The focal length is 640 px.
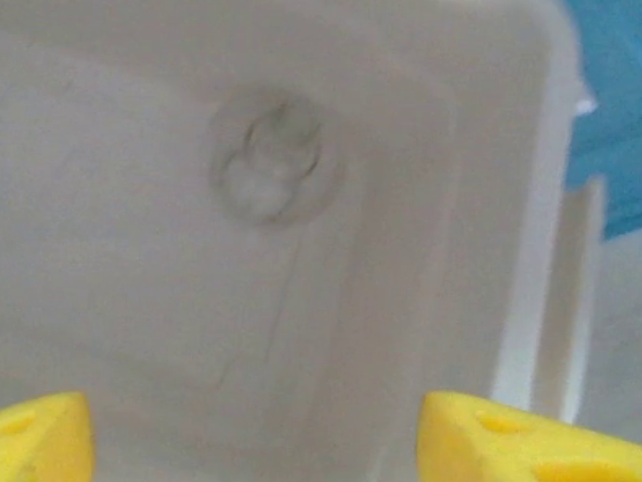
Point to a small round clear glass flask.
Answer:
(266, 153)

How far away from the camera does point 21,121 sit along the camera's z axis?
353 mm

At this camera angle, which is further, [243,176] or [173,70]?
[243,176]

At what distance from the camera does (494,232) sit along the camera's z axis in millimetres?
245

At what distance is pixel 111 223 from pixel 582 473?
0.319 metres

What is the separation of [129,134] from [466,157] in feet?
0.649

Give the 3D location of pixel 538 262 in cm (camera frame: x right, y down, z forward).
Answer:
(7.4, 0.7, 22.9)

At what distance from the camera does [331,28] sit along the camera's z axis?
0.276 m

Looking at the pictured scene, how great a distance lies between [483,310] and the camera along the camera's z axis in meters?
0.235

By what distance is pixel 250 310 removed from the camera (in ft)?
1.210

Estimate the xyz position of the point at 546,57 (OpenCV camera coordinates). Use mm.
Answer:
(86, -70, 248)

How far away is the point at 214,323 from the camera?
0.362m

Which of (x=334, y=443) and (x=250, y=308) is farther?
(x=250, y=308)

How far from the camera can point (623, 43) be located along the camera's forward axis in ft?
1.557

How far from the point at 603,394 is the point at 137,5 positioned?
0.356 m

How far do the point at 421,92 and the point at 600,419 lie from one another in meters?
0.243

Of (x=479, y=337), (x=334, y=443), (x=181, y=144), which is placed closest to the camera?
(x=479, y=337)

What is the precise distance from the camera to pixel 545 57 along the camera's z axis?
0.815 feet
